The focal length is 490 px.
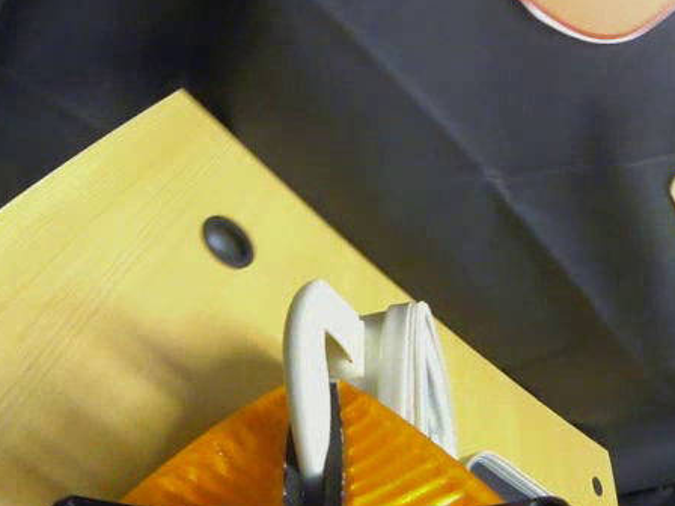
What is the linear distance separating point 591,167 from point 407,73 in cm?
22.2

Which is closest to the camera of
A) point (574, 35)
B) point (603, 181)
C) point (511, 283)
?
point (574, 35)

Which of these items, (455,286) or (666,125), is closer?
(666,125)

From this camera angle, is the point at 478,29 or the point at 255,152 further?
the point at 255,152

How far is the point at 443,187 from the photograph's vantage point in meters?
0.474

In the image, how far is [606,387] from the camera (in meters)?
0.664

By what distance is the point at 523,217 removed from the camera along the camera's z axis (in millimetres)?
485

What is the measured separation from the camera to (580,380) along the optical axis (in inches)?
25.85

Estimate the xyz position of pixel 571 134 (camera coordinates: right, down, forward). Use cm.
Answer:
(23.3, -12.5, 41.9)

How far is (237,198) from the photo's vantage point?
0.425 meters

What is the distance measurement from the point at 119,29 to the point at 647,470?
4.587 feet

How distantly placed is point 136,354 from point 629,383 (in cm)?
73.1

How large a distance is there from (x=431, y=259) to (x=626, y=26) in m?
0.352

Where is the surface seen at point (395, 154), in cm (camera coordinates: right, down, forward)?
(5.8, -10.9, 45.7)

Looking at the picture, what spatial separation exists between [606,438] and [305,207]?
0.800 metres

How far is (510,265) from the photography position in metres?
0.528

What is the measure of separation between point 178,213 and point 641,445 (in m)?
1.024

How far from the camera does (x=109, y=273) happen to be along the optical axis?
10.87 inches

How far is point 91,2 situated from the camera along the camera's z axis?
0.366m

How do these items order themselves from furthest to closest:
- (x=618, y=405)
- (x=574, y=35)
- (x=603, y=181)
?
1. (x=618, y=405)
2. (x=603, y=181)
3. (x=574, y=35)

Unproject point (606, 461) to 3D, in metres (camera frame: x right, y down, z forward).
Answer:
(0.546, 0.514, 0.790)

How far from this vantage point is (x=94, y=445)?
0.207 m

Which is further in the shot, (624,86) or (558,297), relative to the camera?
(558,297)
